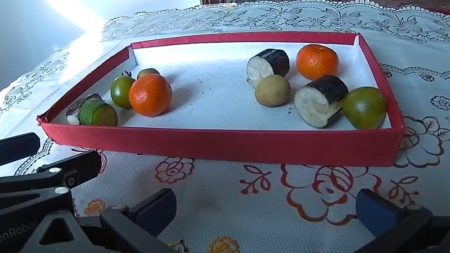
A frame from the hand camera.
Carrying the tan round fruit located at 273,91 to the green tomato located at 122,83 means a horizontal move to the left in the frame.
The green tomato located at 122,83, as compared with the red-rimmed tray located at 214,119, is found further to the left in the image.
